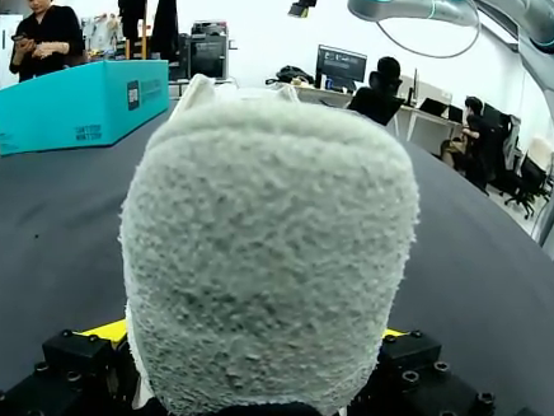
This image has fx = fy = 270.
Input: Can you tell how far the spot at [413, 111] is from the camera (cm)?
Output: Looks like 272 cm.
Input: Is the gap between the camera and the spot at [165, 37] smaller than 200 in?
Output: yes
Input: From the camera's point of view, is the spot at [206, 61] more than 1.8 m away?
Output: yes
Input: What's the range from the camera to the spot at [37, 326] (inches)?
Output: About 4 in.
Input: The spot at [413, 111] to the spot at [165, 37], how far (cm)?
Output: approx 270 cm
